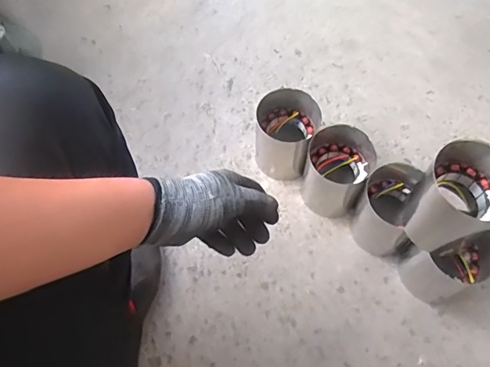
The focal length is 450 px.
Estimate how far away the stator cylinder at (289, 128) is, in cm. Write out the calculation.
Endpoints: (287, 87), (287, 180)
Real size ≈ 18.5 cm
Apparent size = 180 − 87 = 93 px
Distance = focal length × real size ÷ apparent size = 450 × 18.5 ÷ 93 = 89.5 cm
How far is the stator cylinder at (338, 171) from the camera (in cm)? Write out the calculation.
Endpoints: (338, 124), (338, 218)
Real size ≈ 18.1 cm
Apparent size = 218 − 124 = 94 px
Distance = focal length × real size ÷ apparent size = 450 × 18.1 ÷ 94 = 86.6 cm
